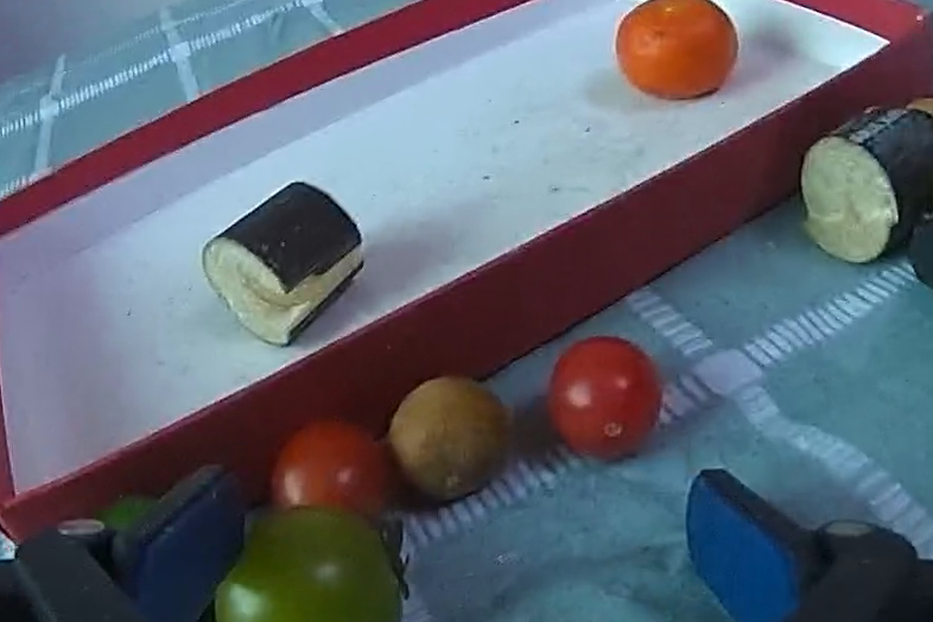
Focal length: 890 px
Camera distance of the brown fruit near (450, 438)? 18.3 centimetres.
Can you estimate how wide the brown fruit near (450, 438) actually is? 2.5 centimetres.
